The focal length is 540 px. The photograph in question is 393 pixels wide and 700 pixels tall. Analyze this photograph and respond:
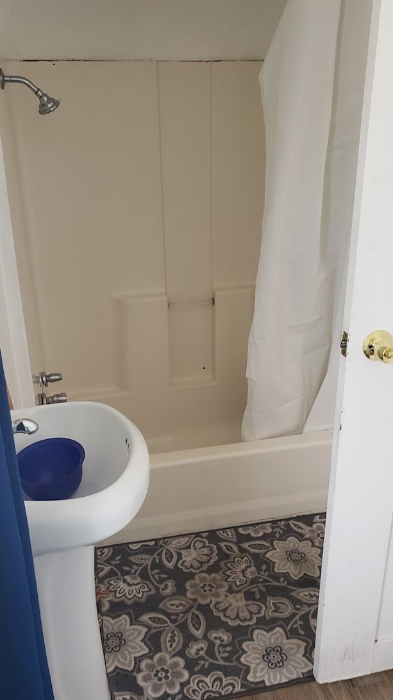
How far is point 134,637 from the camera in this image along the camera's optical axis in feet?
4.99

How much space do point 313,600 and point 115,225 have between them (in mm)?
1581

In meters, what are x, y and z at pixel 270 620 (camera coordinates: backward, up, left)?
(-1.56, -0.79, -0.22)

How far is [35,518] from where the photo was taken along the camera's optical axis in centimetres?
94

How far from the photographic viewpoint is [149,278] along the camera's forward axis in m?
2.34

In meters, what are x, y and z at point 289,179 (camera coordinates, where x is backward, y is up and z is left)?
(-1.66, 0.52, -0.29)

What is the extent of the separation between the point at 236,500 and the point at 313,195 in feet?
3.51

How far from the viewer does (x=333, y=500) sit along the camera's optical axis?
1.20 m

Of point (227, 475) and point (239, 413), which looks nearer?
point (227, 475)

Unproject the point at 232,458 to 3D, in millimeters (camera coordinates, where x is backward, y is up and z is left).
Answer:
(-1835, -370, -123)

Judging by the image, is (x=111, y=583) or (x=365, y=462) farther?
(x=111, y=583)

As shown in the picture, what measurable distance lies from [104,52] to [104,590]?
6.17ft

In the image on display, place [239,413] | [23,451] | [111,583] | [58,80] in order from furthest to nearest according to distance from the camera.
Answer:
[239,413] → [58,80] → [111,583] → [23,451]

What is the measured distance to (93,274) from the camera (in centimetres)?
229

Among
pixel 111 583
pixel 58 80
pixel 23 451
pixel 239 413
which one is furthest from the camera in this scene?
pixel 239 413

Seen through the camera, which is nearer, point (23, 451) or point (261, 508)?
point (23, 451)

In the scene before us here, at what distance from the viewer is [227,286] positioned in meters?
2.42

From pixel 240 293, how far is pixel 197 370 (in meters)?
0.41

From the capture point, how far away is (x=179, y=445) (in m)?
2.44

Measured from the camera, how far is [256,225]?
93.7 inches

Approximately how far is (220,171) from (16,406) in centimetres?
135

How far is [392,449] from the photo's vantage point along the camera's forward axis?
1.18m

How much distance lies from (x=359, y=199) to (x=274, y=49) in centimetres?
87
